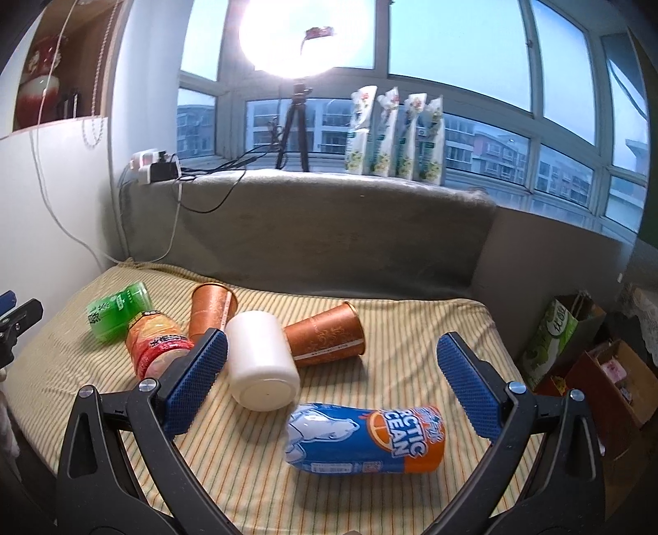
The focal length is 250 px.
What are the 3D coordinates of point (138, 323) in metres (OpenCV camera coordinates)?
(-0.220, 0.071, 0.220)

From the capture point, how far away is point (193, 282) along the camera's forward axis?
1.439 feet

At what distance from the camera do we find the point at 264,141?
3.673ft

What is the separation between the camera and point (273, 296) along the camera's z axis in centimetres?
42.6

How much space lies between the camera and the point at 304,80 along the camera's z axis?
17.20 inches

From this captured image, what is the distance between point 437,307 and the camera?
394 millimetres

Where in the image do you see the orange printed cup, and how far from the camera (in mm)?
(154, 343), 190 mm

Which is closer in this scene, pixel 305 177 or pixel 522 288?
pixel 305 177

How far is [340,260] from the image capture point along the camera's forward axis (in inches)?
18.19

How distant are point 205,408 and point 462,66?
1504 millimetres

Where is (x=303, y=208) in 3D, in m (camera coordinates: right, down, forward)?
(-0.049, -0.091, 0.431)

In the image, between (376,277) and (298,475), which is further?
(376,277)

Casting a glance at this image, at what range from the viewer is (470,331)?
1.123 ft

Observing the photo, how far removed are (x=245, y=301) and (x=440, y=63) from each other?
130.4 cm

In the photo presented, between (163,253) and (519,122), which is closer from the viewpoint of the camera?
(163,253)

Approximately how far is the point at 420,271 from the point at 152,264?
590mm

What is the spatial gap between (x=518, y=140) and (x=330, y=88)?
3.343 ft

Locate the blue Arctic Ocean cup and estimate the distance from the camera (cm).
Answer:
(365, 440), 14.9 cm

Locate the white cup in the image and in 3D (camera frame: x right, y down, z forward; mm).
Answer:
[260, 366], at (-63, 95, 207)

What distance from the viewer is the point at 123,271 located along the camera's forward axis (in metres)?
0.44
